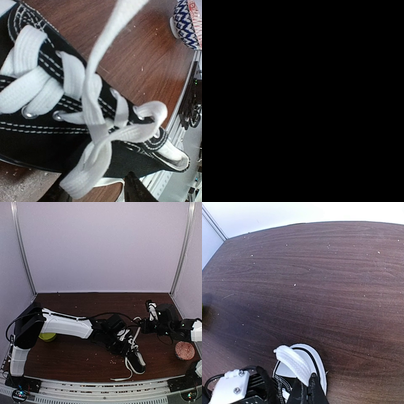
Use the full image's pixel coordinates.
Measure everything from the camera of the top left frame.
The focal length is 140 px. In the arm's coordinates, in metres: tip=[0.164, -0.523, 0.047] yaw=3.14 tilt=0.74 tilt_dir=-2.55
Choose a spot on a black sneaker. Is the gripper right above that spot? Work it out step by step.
Black sneaker: pixel (22, 134)
Where the gripper would land: (73, 161)
Error right in the image ≈ -0.048 m
Error up in the image ≈ 0.038 m
Image right, in the arm's axes = (cos(yaw), sin(yaw)) = (cos(3.14), sin(3.14)) = (-1.000, 0.002)
Image up, in the arm's axes = (-sin(yaw), cos(yaw)) = (-0.002, -1.000)
Move = error right · image right + error up · image up = -0.048 · (-1.000, 0.002) + 0.038 · (-0.002, -1.000) = (0.048, -0.038) m
New position = tip + move = (0.164, -0.523) + (0.048, -0.038) = (0.212, -0.561) m
Distance to move = √(0.048² + (-0.038)²) = 0.061 m
Lined up (within 0.02 m)? 0.061 ≥ 0.02, so no
